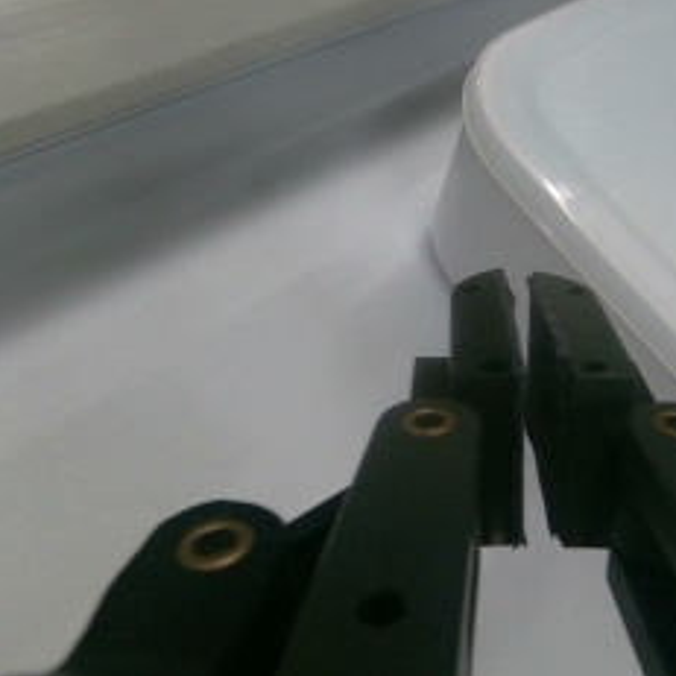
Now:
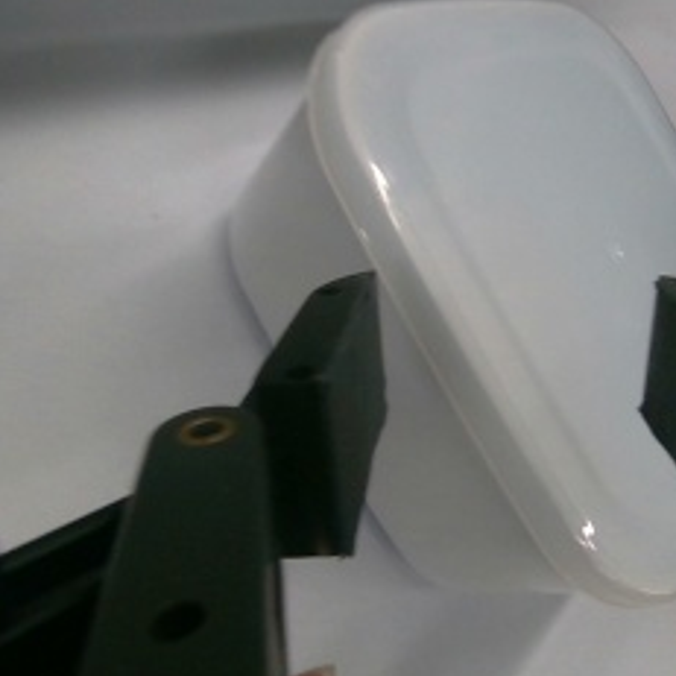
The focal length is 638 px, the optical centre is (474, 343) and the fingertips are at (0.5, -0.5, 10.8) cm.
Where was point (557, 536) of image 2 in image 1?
out of view
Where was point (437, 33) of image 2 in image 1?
[554, 39]
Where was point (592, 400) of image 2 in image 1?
out of view
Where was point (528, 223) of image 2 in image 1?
[665, 169]
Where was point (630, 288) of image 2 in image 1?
out of view
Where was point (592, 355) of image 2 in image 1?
out of view
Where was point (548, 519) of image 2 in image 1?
out of view
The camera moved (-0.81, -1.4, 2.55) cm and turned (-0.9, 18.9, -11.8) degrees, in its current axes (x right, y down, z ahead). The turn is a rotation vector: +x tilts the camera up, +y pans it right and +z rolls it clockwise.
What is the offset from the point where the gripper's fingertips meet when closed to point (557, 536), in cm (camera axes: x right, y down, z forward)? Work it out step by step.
Match in image 1: out of view, so can't triangulate
Depth ≈ 10.7 cm
Right of the camera = (x - centre x) * depth / focal length = (557 - 474) * 10.7 / 638 = 1.4 cm
Down from the camera = (y - centre y) * depth / focal length = (536 - 343) * 10.7 / 638 = 3.2 cm
Offset = (right, down, depth) - fingertips = (1.4, 3.2, 10.7) - (0.5, -0.5, 10.8) = (0.9, 3.7, -0.1) cm
If I closed now, would that point be between the fingertips? no
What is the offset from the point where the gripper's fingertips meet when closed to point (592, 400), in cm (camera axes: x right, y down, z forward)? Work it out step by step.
Match in image 1: out of view, so can't triangulate
Depth ≈ 11.8 cm
Right of the camera = (x - centre x) * depth / focal length = (592 - 474) * 11.8 / 638 = 2.2 cm
Down from the camera = (y - centre y) * depth / focal length = (400 - 343) * 11.8 / 638 = 1.1 cm
Offset = (right, down, depth) - fingertips = (2.2, 1.1, 11.8) - (0.5, -0.5, 10.8) = (1.7, 1.6, 1.0) cm
If I closed now, would that point be between the fingertips? maybe
